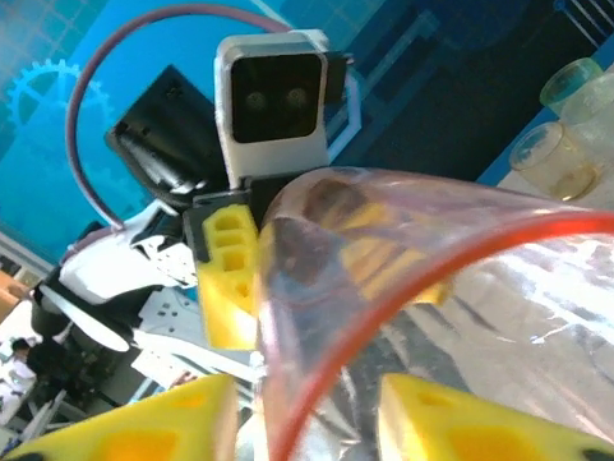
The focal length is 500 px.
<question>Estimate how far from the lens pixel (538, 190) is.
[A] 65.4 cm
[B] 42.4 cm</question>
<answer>A</answer>
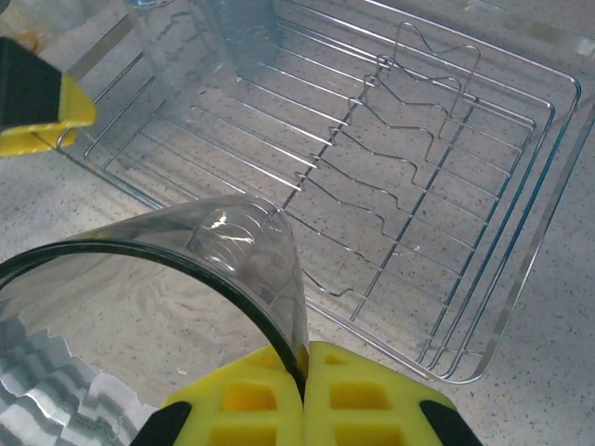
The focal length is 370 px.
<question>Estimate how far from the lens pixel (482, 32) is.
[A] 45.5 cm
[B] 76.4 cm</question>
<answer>A</answer>
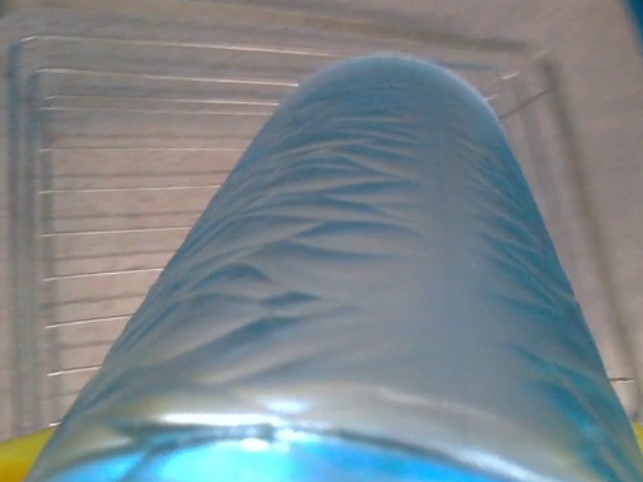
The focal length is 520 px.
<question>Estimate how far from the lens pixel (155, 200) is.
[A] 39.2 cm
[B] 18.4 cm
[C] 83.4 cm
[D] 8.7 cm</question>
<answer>A</answer>
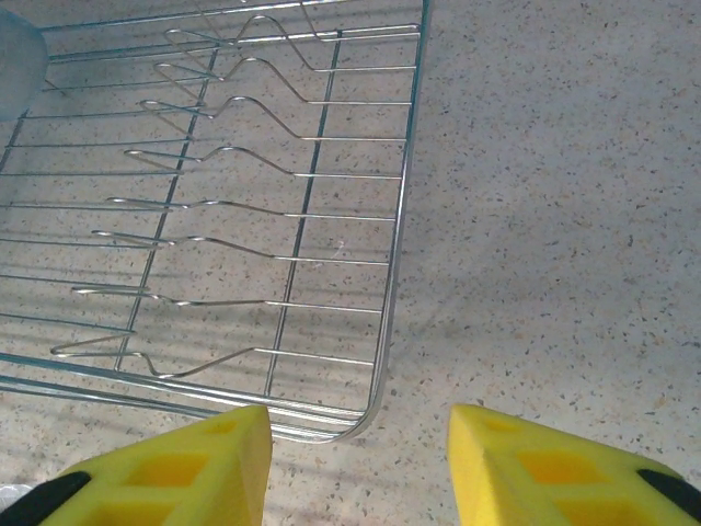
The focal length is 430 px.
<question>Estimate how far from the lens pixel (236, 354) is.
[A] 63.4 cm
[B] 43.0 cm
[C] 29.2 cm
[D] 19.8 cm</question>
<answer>C</answer>
